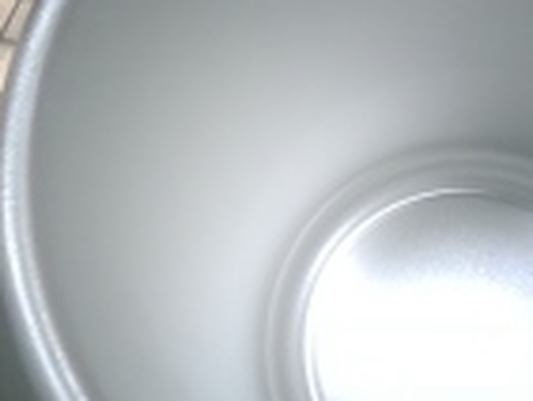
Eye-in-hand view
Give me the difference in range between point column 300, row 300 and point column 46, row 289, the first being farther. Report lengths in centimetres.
5.7
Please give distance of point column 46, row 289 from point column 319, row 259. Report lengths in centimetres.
6.4
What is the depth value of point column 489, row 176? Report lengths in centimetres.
12.2
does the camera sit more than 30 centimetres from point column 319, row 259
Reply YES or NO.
NO
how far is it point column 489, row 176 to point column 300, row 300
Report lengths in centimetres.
3.4
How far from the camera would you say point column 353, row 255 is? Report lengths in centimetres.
12.6
